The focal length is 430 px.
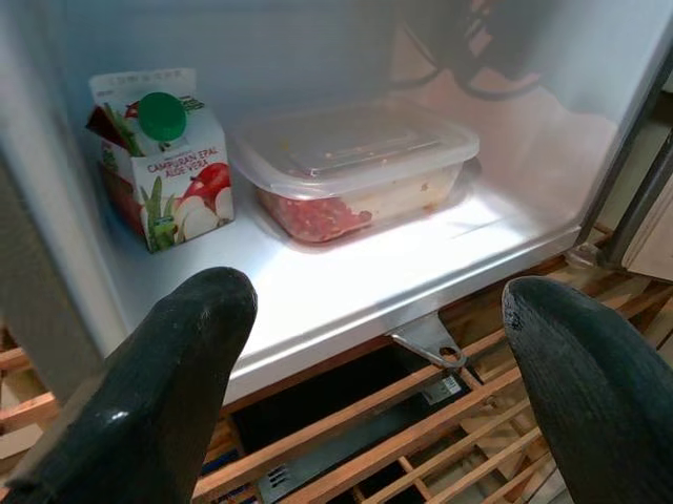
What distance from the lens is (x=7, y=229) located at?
0.128 meters

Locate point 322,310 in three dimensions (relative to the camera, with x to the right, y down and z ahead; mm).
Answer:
(-12, 36, 262)

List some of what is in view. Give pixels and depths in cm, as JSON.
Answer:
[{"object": "box", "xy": [358, 169], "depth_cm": 28.3}, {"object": "carton", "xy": [163, 153], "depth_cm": 25.8}]

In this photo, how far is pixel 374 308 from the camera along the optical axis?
27.3 centimetres

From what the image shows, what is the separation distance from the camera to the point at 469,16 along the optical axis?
1.268 ft

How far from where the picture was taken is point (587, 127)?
332 mm

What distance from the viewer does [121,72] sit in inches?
9.66

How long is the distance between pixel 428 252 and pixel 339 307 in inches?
3.55

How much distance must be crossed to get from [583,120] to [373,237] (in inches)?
7.39

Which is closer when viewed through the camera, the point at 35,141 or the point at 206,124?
the point at 35,141

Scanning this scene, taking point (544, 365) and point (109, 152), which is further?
point (109, 152)

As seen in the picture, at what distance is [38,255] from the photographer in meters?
0.137

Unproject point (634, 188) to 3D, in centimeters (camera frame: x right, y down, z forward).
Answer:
(23.0, -5.0, 33.6)

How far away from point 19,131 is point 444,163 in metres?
0.267

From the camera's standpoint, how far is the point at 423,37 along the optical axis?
39.3cm

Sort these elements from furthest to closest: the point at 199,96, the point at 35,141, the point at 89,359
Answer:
the point at 199,96 → the point at 89,359 → the point at 35,141

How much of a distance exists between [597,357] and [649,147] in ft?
1.061

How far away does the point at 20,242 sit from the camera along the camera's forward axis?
5.19 inches
